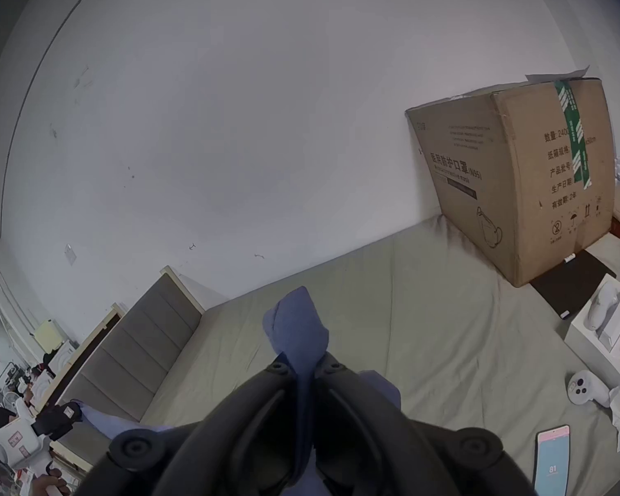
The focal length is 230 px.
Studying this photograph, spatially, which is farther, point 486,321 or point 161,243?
point 161,243

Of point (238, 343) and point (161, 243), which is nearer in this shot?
point (238, 343)

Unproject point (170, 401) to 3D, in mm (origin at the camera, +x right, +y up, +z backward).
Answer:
(-580, -640, -715)

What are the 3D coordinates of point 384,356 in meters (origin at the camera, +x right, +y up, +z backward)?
(0.192, -0.276, -0.535)

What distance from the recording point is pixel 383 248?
0.996m

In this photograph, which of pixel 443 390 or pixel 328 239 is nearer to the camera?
pixel 443 390

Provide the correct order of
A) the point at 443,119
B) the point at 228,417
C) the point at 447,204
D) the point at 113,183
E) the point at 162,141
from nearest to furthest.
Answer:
the point at 228,417, the point at 443,119, the point at 447,204, the point at 162,141, the point at 113,183

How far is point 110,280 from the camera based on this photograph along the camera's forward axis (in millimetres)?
1405

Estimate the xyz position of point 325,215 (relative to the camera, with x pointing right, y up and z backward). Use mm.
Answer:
(73, 152, -1066)

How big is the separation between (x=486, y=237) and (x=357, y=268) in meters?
0.521

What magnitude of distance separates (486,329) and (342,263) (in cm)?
69.3

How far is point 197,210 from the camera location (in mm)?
1100

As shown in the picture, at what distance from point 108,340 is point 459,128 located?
4.989ft

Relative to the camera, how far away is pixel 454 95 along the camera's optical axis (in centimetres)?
75.4

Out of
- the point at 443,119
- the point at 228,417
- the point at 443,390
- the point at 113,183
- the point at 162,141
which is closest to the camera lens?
the point at 228,417

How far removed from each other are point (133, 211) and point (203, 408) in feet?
3.789

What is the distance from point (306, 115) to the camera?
0.877 meters

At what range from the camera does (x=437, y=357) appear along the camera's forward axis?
0.456m

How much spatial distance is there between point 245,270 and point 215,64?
1.054 meters

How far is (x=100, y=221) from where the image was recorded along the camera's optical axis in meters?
1.172

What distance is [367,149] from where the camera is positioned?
92.1cm

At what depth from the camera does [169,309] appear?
1.135 metres

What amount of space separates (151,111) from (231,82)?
1.514 ft
